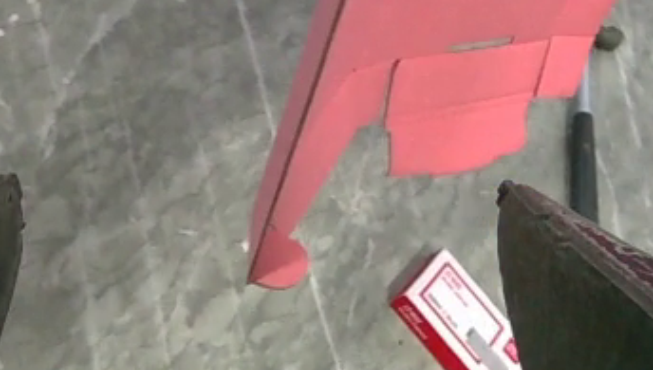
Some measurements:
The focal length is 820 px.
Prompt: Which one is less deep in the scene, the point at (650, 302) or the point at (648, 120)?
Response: the point at (650, 302)

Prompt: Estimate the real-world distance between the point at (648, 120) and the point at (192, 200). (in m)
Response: 0.347m

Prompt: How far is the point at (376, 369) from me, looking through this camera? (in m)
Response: 0.384m

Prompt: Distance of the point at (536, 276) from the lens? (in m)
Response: 0.127m

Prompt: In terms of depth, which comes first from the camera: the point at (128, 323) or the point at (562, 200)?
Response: the point at (128, 323)

